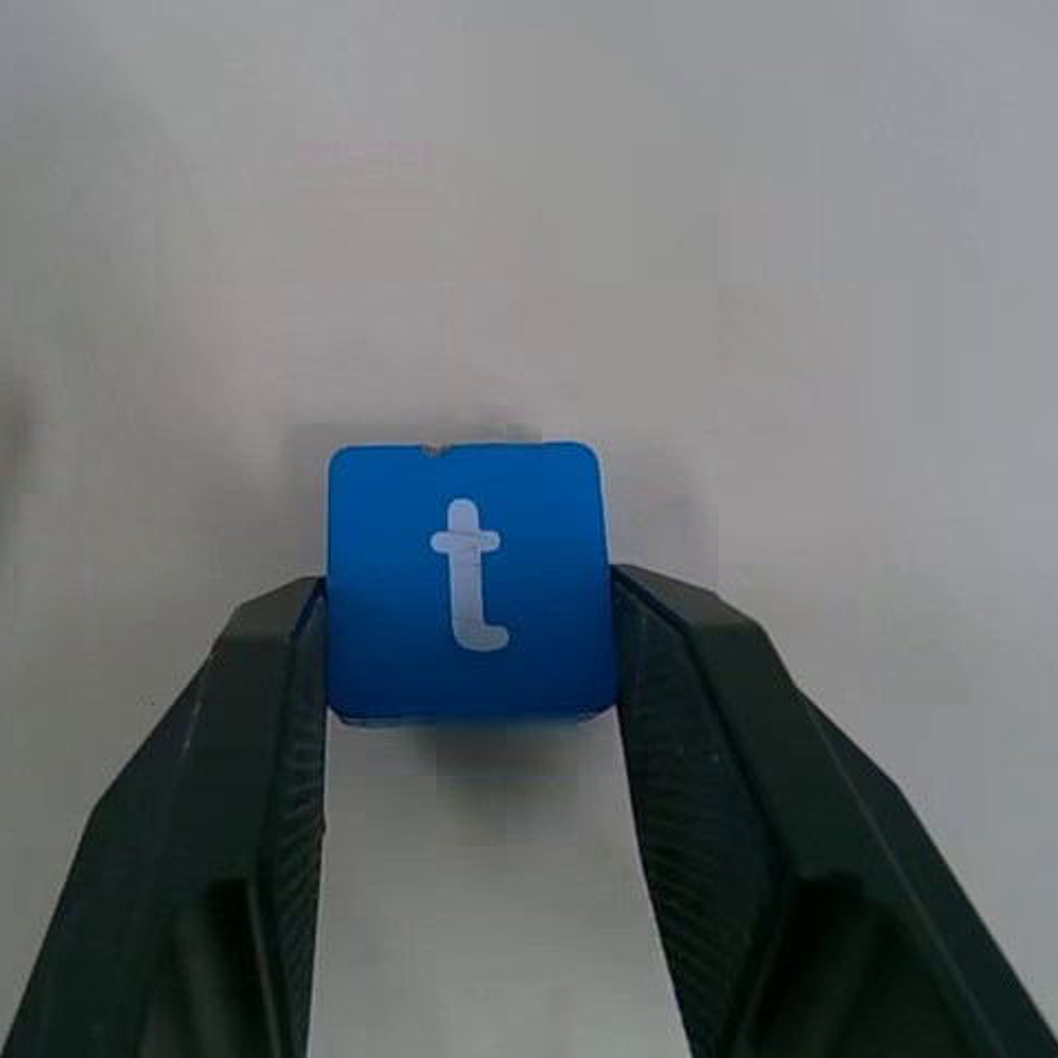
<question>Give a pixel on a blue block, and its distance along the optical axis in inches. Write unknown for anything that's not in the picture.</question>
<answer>(x=468, y=576), 3.8 in</answer>
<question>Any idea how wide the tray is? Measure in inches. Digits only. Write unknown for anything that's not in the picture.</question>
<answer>unknown</answer>
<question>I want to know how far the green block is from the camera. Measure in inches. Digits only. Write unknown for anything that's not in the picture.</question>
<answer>unknown</answer>
